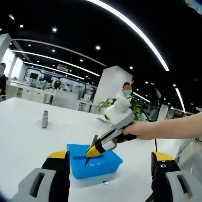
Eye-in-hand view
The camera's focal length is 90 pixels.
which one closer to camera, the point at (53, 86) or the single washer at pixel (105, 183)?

single washer at pixel (105, 183)

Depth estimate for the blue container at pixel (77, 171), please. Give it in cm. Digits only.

16.6

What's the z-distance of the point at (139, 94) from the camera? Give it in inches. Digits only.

163.2

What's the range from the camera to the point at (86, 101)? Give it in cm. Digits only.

318.5

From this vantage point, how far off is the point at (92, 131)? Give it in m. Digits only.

0.590

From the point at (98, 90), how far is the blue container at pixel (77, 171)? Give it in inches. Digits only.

131.1

